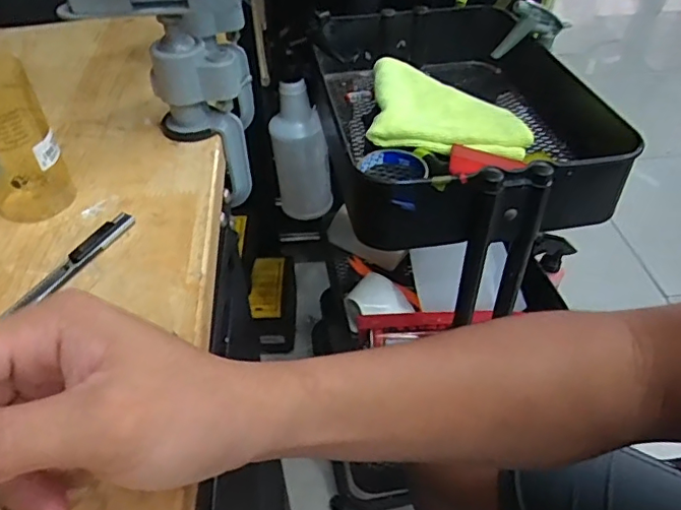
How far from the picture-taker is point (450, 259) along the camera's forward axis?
754mm

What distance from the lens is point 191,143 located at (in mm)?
447

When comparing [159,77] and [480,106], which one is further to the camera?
[480,106]

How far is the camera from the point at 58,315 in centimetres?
21.4

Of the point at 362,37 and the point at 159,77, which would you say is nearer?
the point at 159,77

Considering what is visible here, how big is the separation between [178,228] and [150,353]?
6.84 inches

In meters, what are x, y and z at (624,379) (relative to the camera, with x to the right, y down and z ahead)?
(0.156, 0.069, 0.312)

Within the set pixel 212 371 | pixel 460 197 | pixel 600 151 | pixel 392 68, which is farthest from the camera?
pixel 392 68

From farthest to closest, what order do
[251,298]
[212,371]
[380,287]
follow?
[251,298] → [380,287] → [212,371]

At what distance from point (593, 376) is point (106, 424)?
24.6cm

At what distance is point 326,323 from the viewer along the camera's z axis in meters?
1.253

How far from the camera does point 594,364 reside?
31.0 cm

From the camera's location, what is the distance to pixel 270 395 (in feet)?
0.790

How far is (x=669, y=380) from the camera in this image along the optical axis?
30.7 centimetres

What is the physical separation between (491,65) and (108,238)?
25.89 inches

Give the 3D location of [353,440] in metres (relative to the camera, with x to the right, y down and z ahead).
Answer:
(0.006, 0.087, 0.266)

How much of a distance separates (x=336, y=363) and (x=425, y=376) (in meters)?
0.048

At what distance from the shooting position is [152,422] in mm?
199

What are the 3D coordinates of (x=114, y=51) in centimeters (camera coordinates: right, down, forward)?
(-23.2, -20.9, 58.1)

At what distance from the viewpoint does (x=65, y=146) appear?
0.453 meters

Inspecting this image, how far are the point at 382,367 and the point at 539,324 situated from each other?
0.110 meters

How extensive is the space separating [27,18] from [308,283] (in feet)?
3.329
